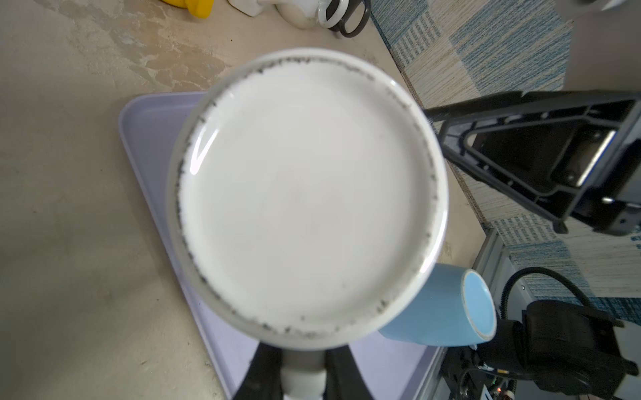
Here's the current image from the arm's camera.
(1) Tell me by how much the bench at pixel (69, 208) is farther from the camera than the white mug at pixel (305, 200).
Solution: 10.0 cm
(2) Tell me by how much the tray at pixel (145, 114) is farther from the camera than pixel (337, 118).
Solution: 14.5 cm
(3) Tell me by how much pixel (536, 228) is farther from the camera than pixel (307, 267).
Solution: 44.5 cm
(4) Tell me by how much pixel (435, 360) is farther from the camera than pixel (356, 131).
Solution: 23.9 cm
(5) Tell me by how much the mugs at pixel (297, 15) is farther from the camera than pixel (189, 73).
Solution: 10.6 cm
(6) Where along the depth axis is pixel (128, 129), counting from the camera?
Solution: 19.2 cm
